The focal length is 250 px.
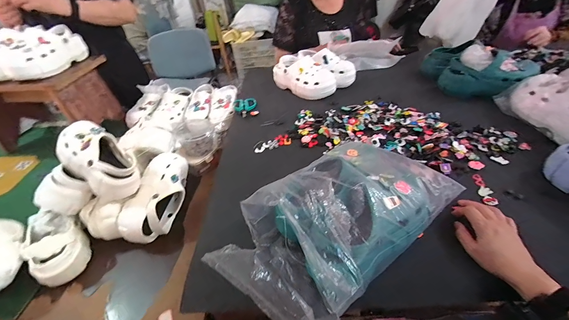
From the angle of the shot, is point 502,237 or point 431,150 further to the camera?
point 431,150

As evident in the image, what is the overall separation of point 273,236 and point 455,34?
1.197 meters

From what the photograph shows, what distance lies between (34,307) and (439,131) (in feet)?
3.325

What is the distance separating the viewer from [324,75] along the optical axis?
85.3cm

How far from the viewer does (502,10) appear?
1126 millimetres

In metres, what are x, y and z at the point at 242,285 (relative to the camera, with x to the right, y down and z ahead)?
(-0.069, 0.206, 0.420)

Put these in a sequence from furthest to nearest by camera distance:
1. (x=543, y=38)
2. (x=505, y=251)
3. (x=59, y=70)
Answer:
1. (x=543, y=38)
2. (x=59, y=70)
3. (x=505, y=251)

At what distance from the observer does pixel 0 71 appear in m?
0.741

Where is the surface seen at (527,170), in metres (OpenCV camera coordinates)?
(0.533, 0.024, 0.559)

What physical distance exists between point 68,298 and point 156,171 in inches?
12.49

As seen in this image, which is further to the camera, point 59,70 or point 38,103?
point 38,103

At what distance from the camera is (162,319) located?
49.6 centimetres

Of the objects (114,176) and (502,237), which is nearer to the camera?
(502,237)

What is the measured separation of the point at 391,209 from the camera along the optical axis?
402mm

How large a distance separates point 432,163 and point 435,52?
492 mm

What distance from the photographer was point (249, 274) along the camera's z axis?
43.4 cm

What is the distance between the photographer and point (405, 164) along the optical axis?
49.4cm

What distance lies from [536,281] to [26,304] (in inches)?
35.95

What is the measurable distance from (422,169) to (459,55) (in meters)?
0.556

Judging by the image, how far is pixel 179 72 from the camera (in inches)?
73.51

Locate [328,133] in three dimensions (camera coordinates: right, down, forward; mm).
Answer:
(123, -74, 712)

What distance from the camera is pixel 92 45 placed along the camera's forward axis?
97.8 cm

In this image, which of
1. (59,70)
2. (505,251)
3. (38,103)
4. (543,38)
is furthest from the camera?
(543,38)
